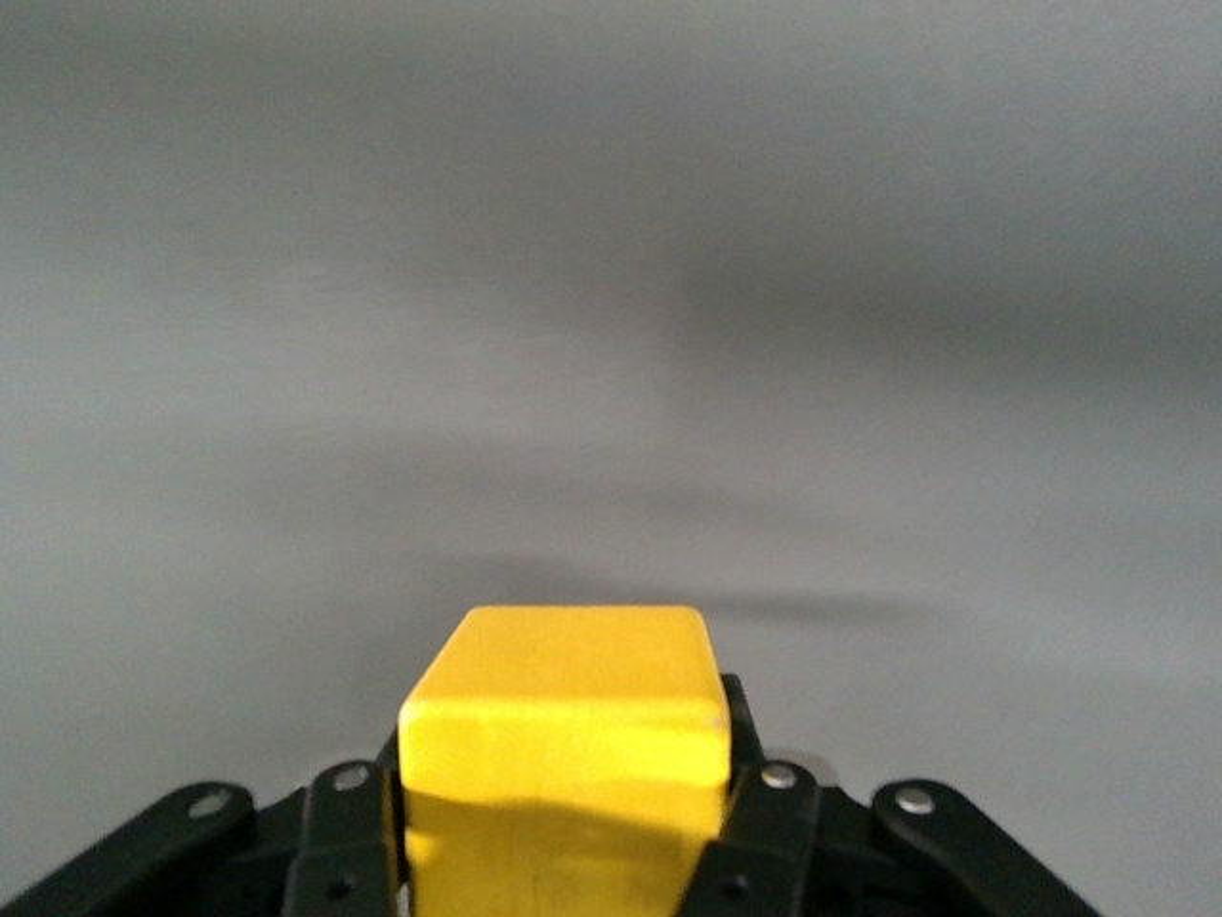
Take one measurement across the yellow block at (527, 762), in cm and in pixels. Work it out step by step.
Real size ≈ 4.8 cm
Edge pixels: (400, 762), (728, 762)
Size in the image = 728 - 400 = 328 px
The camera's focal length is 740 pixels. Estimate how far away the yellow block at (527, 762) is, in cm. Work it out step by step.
Distance = focal length × real size / size in the image = 740 × 4.8 / 328 = 10.8 cm
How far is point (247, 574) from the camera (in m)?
0.270
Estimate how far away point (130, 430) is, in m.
0.268
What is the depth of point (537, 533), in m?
0.258
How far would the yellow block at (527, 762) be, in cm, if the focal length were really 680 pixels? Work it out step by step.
Distance = focal length × real size / size in the image = 680 × 4.8 / 328 = 10.0 cm
